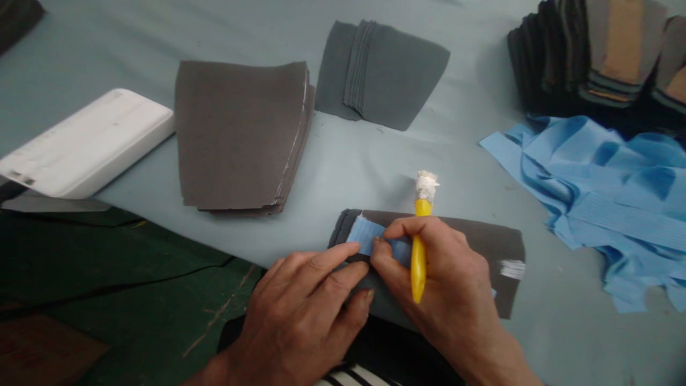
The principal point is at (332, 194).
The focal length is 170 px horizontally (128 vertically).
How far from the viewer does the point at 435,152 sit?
0.237 meters

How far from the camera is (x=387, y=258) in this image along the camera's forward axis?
150 millimetres

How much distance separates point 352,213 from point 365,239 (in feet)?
0.132

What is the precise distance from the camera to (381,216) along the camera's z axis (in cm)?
19.6

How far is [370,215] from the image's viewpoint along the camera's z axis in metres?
0.195

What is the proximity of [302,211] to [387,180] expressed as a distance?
12.0 centimetres

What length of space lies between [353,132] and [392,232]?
0.564ft

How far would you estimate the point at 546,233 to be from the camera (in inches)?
9.02

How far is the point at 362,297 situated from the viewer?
147 millimetres

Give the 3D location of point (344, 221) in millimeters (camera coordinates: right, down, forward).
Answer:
(14, 40, 193)

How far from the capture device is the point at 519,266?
0.199 metres

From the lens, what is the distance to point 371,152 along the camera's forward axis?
0.221m

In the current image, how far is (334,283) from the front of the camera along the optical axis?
131mm

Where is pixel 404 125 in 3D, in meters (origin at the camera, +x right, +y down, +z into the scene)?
(0.100, -0.130, 0.238)

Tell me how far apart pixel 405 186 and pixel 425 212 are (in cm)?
6.7

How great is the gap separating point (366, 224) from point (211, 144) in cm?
18.9

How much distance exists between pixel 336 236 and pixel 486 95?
1.247 feet

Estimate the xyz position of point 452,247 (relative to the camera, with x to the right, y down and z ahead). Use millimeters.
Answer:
(86, 49, 122)
